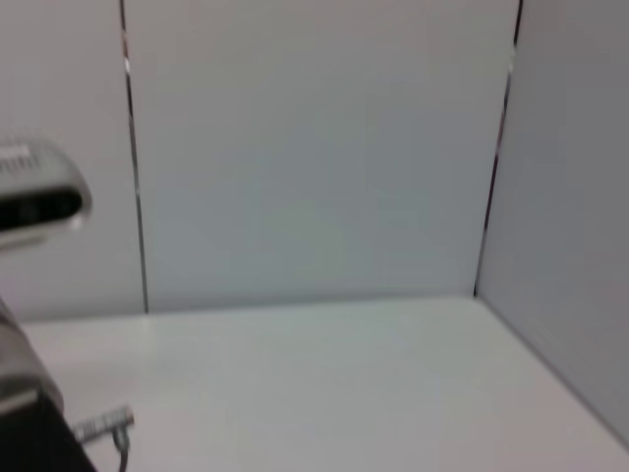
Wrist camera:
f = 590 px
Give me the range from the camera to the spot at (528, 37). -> It's about 627 mm away.
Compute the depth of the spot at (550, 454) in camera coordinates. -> Estimated at 496 mm.
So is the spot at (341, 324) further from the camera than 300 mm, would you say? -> Yes.
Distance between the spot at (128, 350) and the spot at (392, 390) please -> I get 267 mm.
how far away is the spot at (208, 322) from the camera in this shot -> 663 mm from the camera.
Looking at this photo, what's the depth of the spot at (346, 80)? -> About 628 mm.
